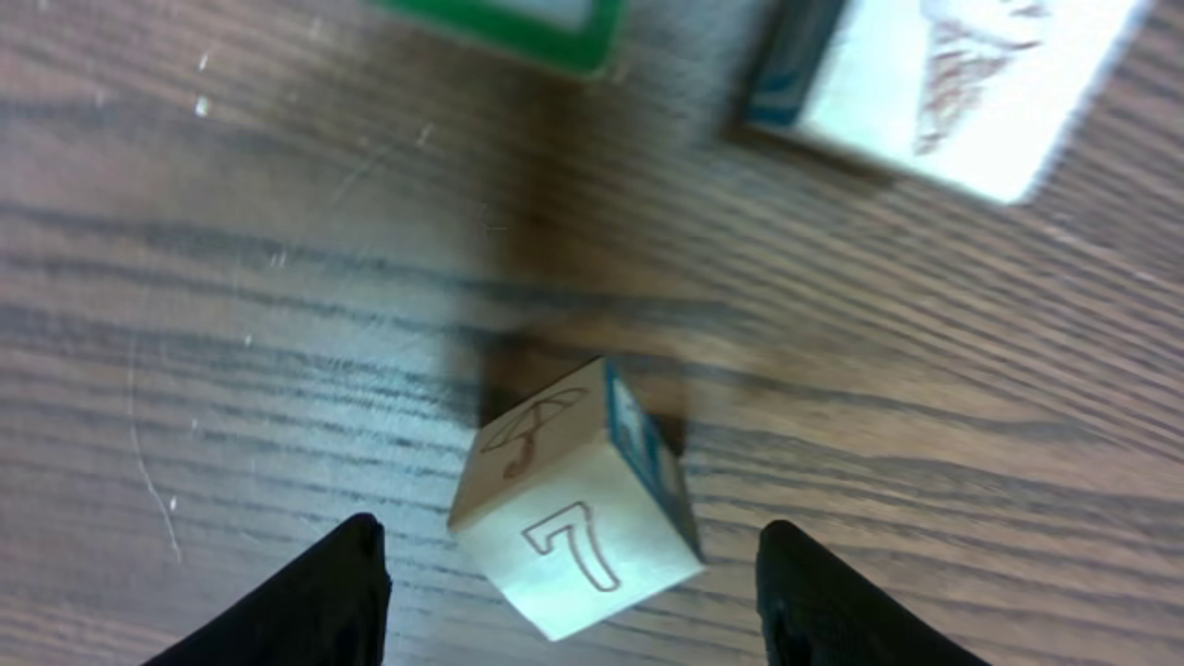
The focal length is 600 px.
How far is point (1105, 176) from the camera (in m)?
0.101
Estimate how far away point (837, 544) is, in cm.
13.0
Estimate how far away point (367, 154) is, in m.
0.100
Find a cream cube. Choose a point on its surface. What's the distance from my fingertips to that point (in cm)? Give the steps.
Where the fingertips would meet: pixel (585, 551), depth ≈ 9.5 cm
Cream cube: pixel (568, 520), depth ≈ 9.2 cm
Ahead = object depth - fingertip depth = 9.2 - 9.5 = -0.3 cm
Right of the fingertips ≈ -0.3 cm
Down from the fingertips ≈ -0.6 cm
Straight-line distance = √(ahead² + right² + down²) = √((-0.3)² + (-0.3)² + (-0.6)²) = 0.7 cm
